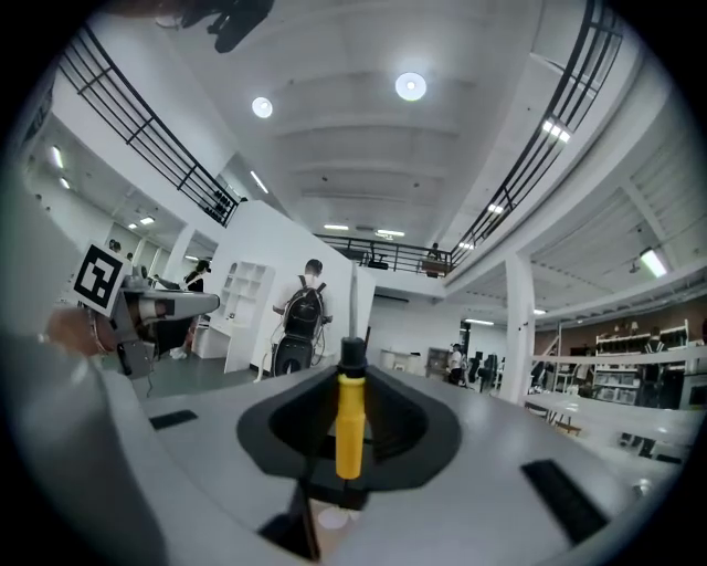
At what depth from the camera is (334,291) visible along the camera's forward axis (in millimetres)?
2795

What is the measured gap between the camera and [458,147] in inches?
135.21

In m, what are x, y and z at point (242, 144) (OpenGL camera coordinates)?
(-3.794, 4.686, -3.954)

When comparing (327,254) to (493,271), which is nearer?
(493,271)

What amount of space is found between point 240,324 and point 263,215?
254.8 centimetres

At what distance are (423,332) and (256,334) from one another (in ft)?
14.753

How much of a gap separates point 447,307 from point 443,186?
413.1 cm

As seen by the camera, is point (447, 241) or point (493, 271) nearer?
point (493, 271)

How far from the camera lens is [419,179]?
4909 millimetres

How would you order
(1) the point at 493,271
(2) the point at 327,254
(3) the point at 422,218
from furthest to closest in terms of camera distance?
(3) the point at 422,218
(2) the point at 327,254
(1) the point at 493,271

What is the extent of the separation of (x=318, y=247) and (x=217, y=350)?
2705 millimetres

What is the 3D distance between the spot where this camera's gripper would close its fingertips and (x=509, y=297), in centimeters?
240.4

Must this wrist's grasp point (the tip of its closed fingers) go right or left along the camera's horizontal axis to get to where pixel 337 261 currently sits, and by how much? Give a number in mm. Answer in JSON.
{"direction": "left", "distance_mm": 320}

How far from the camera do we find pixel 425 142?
145.14 inches

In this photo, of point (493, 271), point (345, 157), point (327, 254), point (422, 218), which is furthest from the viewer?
point (422, 218)

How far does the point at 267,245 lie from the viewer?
3201 millimetres

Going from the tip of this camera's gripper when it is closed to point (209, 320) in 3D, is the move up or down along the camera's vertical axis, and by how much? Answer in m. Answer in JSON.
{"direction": "down", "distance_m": 0.578}

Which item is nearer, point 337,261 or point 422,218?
point 337,261

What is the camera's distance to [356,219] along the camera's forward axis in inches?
294.22

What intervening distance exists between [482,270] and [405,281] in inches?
80.24

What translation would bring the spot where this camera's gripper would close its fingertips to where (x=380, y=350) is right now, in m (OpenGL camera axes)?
(0.753, -1.967, -4.706)

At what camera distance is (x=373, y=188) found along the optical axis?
5704mm

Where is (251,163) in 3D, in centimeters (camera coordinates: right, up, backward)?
(-391.1, 453.6, -483.0)

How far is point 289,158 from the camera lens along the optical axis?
15.607 ft

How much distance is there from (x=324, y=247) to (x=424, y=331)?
12.898 ft

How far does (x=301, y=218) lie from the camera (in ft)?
25.876

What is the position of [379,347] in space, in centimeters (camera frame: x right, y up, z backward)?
(71.7, -193.2, -486.4)
